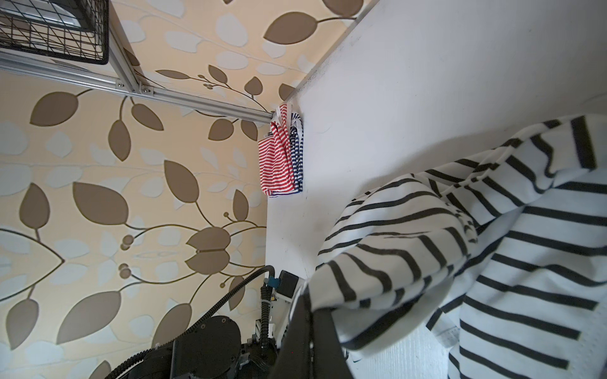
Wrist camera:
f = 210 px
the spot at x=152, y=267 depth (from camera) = 26in.
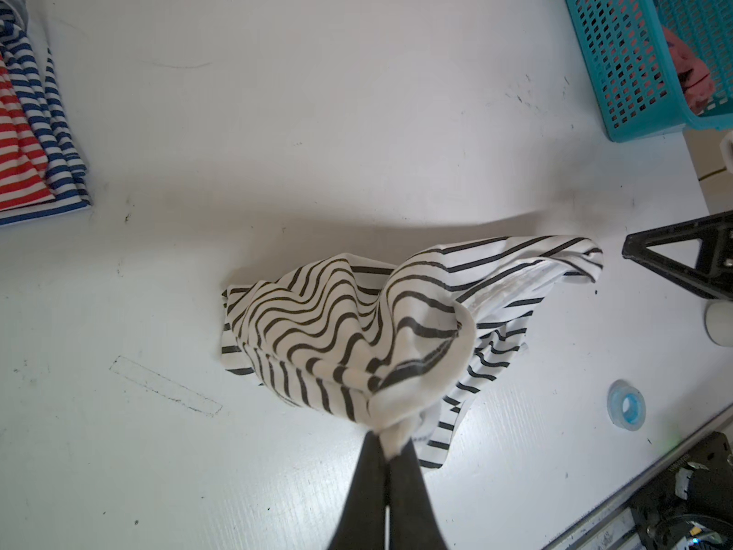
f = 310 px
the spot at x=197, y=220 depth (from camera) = 11in.
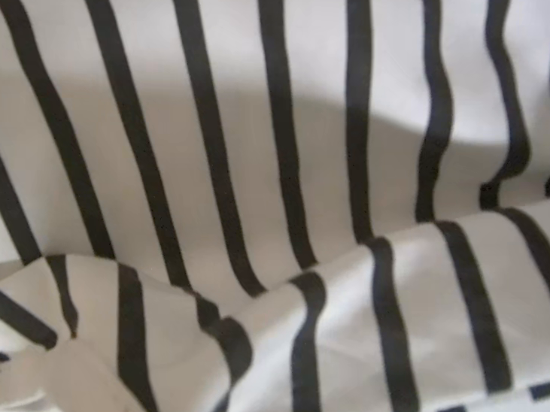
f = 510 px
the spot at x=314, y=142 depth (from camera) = 5in.
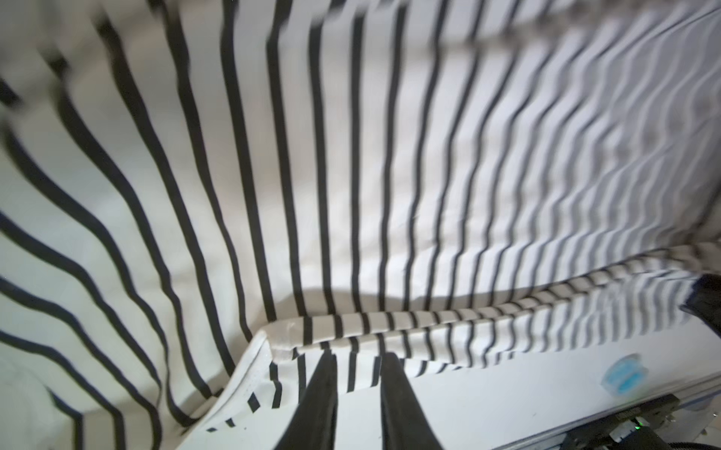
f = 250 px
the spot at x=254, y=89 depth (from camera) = 4in.
